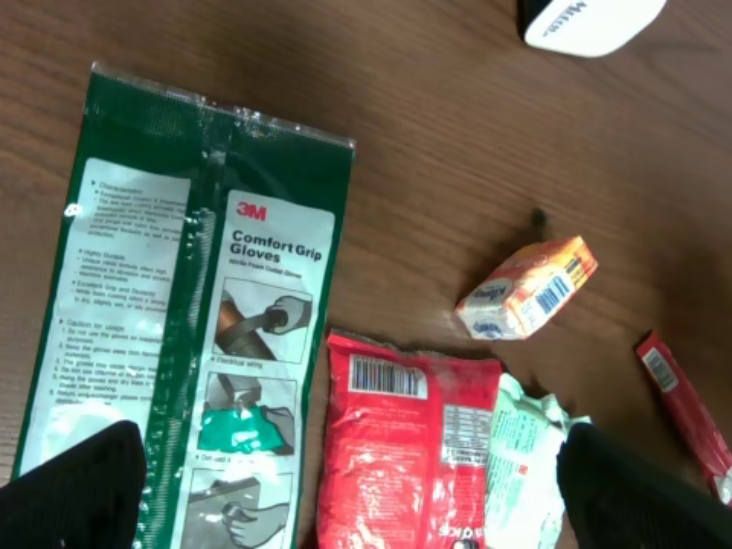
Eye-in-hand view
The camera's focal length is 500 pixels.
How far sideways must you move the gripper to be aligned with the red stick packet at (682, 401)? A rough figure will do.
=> right 10 inches
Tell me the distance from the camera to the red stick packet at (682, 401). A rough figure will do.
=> 14 inches
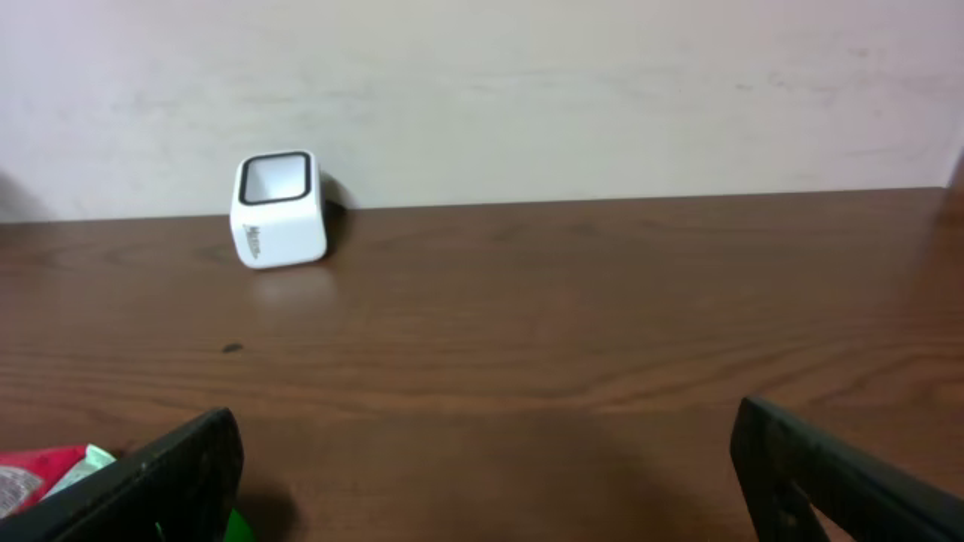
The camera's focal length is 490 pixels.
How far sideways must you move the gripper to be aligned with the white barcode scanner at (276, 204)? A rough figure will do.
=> left 8 inches
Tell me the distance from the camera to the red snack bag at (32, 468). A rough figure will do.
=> 10 inches
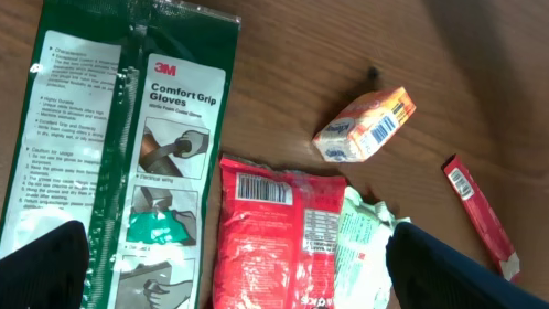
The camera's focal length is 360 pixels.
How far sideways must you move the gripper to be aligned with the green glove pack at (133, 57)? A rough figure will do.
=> left 3 inches
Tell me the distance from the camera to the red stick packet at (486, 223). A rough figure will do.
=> 15 inches
